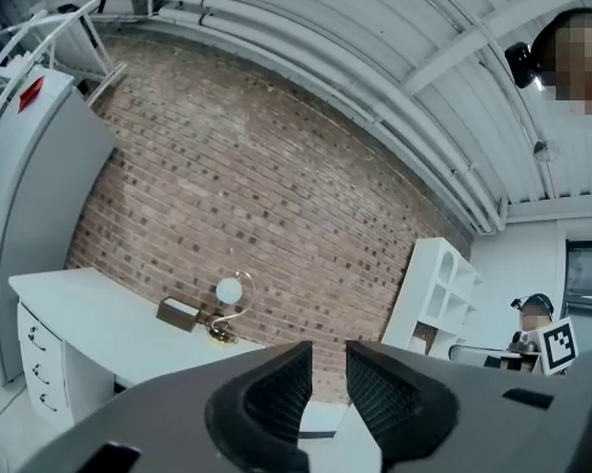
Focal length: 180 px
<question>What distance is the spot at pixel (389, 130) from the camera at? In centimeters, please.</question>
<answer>approx. 124.4 cm</answer>
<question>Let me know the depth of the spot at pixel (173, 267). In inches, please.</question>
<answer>approx. 38.3 in</answer>
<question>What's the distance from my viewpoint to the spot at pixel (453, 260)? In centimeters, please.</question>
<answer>approx. 109.2 cm</answer>
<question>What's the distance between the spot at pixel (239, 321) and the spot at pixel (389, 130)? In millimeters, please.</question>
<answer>approx. 1753 mm</answer>
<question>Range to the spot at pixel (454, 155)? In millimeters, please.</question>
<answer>approx. 1033 mm</answer>
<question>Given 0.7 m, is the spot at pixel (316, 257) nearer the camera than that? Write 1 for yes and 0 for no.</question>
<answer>0</answer>
